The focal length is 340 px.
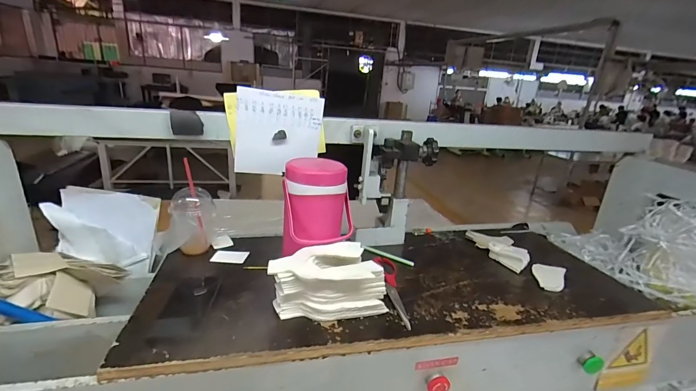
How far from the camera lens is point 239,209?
1.865 meters

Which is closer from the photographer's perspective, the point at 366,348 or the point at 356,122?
the point at 366,348

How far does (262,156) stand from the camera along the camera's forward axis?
807 millimetres

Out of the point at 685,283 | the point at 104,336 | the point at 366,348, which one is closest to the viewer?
the point at 366,348

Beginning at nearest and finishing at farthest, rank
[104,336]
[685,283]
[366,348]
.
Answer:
[366,348]
[104,336]
[685,283]

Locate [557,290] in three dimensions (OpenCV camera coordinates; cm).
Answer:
(44.1, 20.0, 71.5)

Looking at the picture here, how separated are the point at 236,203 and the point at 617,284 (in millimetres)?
1649

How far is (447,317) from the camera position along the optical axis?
1.994 ft

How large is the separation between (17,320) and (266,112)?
0.579 metres

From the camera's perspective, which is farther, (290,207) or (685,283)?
(685,283)

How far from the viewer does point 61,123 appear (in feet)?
2.285

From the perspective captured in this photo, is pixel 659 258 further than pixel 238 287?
Yes

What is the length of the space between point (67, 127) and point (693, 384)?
145.6 centimetres

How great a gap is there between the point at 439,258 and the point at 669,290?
1.630 ft

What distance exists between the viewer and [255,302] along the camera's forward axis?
60.7 cm

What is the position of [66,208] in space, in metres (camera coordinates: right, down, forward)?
(-0.649, 0.030, 0.783)

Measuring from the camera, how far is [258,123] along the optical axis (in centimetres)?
78.1

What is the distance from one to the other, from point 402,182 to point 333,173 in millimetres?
264

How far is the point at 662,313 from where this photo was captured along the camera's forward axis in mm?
657

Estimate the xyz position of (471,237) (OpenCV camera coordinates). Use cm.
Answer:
(33.8, 11.5, 93.0)

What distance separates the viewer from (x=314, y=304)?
1.883ft

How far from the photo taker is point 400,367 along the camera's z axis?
67.3 centimetres

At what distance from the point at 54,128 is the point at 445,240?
0.938 m
